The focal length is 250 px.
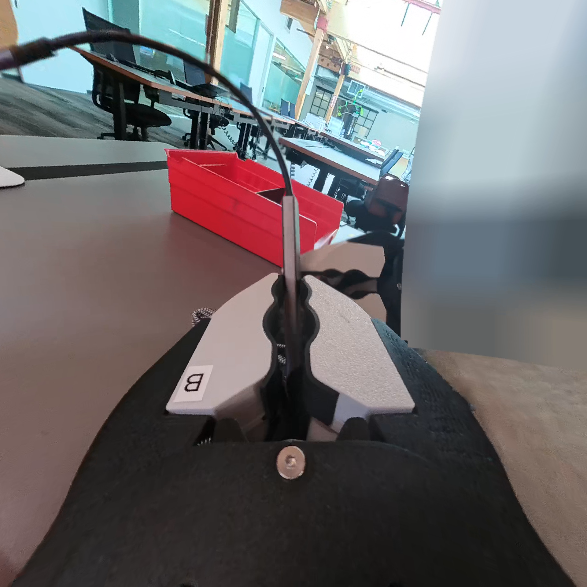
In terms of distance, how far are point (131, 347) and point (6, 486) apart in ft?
0.353

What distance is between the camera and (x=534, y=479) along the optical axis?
14.2cm

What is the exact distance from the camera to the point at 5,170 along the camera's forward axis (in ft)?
1.221

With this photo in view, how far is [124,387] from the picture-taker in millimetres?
199

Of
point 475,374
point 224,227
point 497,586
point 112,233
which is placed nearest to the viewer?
point 497,586

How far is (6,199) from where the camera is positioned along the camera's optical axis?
330 mm

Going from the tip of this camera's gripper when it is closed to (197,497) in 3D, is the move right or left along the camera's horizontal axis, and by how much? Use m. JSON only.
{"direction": "left", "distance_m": 0.017}

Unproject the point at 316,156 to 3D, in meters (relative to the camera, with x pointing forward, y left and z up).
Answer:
(1.686, -0.158, 0.941)

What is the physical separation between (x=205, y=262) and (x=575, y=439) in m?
0.396

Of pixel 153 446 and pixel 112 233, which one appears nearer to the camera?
pixel 153 446

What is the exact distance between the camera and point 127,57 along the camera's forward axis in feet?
7.679

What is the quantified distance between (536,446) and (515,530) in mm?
160

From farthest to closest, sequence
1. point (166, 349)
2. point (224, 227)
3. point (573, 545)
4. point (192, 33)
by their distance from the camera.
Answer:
1. point (192, 33)
2. point (224, 227)
3. point (166, 349)
4. point (573, 545)

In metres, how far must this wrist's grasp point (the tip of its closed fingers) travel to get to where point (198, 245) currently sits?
0.311

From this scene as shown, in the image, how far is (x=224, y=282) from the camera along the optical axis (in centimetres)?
35.0

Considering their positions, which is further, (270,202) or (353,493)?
(270,202)

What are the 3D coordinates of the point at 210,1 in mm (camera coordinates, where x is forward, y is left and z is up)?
(3373, 1133, 3997)

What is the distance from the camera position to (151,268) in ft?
1.051

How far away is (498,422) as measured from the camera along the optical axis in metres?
0.172

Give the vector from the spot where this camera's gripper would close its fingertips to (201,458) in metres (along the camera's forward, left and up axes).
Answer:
(-0.093, 0.018, -0.043)

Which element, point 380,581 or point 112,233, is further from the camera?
point 112,233

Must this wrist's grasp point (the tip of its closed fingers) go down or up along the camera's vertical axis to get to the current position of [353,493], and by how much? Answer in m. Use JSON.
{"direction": "down", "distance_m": 0.046}

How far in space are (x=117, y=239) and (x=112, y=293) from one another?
0.381 ft

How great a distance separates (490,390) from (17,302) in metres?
0.411

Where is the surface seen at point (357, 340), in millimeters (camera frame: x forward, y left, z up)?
(83, -22, -16)

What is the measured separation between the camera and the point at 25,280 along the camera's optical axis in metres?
0.245

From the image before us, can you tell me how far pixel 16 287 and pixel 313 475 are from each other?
33.0 centimetres
